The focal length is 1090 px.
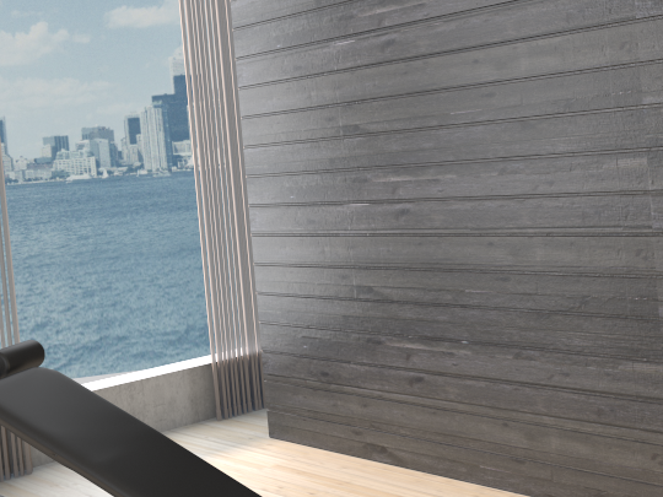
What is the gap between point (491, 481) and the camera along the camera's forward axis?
381cm

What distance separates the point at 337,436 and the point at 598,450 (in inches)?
50.4

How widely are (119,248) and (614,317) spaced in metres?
30.9

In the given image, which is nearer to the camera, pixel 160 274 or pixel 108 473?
pixel 108 473

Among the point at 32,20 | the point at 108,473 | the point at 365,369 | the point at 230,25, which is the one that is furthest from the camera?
the point at 32,20

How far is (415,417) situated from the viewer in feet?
13.3

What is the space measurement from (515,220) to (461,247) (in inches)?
10.6

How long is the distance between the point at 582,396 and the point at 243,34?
2112 mm

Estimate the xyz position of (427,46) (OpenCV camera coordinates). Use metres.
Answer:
(0.34, -0.71, 3.78)

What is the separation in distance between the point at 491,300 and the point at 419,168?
0.55 m

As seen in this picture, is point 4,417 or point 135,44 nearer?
point 4,417

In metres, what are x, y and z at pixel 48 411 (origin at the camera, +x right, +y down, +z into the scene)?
(-0.72, 0.42, 2.83)

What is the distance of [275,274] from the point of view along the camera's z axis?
15.1ft

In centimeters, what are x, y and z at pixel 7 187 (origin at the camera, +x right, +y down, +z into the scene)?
(-963, -184, 3259)

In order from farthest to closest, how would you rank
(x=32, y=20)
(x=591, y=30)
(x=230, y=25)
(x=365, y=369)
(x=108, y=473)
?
(x=32, y=20) → (x=230, y=25) → (x=365, y=369) → (x=591, y=30) → (x=108, y=473)

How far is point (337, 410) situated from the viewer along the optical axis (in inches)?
173

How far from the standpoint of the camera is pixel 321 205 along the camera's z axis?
4.32m

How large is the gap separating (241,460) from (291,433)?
0.94 feet

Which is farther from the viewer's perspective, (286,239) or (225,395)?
(225,395)

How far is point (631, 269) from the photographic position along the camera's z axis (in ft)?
10.7

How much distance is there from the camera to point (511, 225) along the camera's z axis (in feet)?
11.8

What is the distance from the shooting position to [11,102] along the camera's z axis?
106 ft

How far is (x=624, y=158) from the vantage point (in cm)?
323
